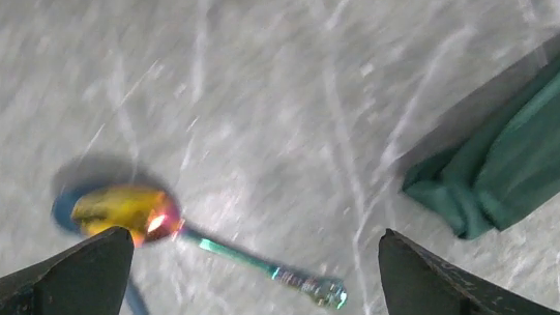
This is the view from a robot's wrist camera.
Relative to my gripper, is the spoon at pixel (136,207) on the left or the right? Tell me briefly. My answer: left.
How far does the arm still need to advance before the fingertips are even with the spoon at pixel (136,207)? Tell me briefly. Around 3 in forward.
